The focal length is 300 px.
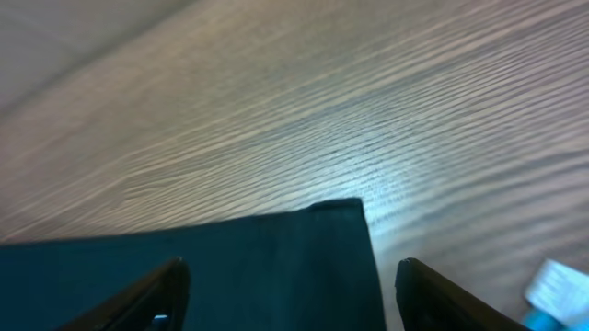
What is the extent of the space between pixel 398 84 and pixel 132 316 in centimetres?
21.1

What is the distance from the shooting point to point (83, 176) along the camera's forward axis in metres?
0.290

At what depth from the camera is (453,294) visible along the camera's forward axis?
0.067 metres

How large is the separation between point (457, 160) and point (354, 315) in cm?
12.1

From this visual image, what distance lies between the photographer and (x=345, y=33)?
0.240 meters

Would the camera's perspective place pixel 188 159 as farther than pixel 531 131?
Yes

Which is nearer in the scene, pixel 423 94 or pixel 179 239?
pixel 423 94

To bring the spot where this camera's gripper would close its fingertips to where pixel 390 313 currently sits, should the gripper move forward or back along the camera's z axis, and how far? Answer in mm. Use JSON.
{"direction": "forward", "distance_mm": 90}

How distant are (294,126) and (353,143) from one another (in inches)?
1.90

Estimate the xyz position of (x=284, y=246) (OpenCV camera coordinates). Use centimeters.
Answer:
(-0.5, 5.9, 21.4)

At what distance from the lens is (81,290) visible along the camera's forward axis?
10.19 inches

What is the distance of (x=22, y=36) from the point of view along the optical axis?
0.277 meters

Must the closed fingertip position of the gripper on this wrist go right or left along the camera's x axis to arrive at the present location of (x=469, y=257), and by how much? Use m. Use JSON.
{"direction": "right", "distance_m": 0.108}

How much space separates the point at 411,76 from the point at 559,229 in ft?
0.424

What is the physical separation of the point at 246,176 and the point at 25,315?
9.69 inches

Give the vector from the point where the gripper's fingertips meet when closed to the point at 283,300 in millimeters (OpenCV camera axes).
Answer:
(-5, 59, 111)

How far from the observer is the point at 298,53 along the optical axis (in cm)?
24.8

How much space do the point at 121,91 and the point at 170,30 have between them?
0.079 m

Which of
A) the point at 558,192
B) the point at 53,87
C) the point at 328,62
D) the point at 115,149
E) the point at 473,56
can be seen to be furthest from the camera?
the point at 53,87

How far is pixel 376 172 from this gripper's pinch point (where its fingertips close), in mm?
130

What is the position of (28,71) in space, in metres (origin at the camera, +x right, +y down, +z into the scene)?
(-0.280, -0.099, 0.314)

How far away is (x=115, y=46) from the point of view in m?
0.318

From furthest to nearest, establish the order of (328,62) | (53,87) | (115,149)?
(53,87) → (115,149) → (328,62)

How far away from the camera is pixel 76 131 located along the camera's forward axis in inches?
12.10

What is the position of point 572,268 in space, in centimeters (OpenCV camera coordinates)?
(15.5, 5.8, 16.4)

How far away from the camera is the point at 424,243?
0.188m

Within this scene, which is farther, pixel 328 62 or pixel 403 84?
pixel 328 62
